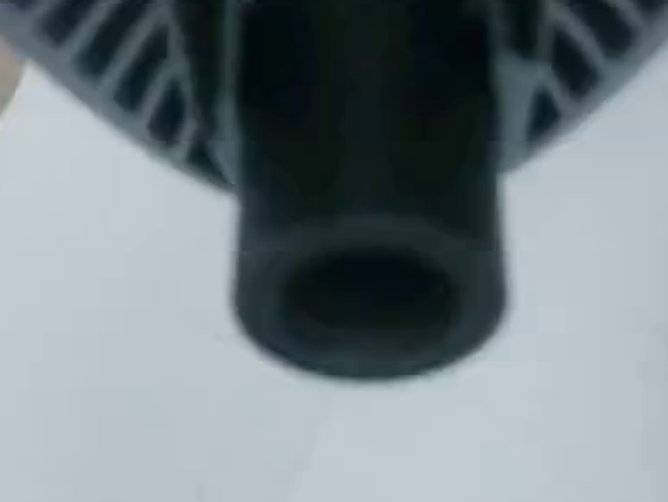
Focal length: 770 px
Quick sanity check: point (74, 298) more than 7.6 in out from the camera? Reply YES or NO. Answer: YES
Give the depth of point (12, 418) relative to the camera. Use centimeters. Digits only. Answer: 25.0
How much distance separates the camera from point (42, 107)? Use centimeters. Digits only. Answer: 26.7
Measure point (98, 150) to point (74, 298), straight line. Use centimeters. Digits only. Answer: 5.2
